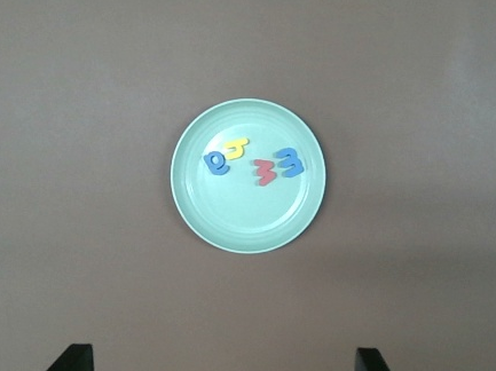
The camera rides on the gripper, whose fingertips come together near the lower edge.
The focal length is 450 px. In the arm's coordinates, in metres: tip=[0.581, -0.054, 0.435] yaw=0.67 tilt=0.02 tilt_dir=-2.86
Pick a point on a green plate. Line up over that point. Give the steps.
Green plate: pixel (244, 227)
Spot straight below the gripper: (252, 222)
Error right in the picture: about -0.011 m
Error up in the picture: about -0.006 m
Picture right, in the arm's axes = (cos(yaw), sin(yaw)) = (cos(0.67), sin(0.67)) = (0.784, 0.621)
Picture up, in the arm's axes = (-sin(yaw), cos(yaw)) = (-0.621, 0.784)
Move = error right * picture right + error up * picture up = -0.011 * (0.784, 0.621) + (-0.006) * (-0.621, 0.784) = (-0.005, -0.012) m
Target = tip + move = (0.581, -0.054) + (-0.005, -0.012) = (0.576, -0.066) m
Distance to move = sqrt((-0.005)^2 + (-0.012)^2) = 0.013 m
Already lined up (within 0.02 m)? 0.013 < 0.02, so yes
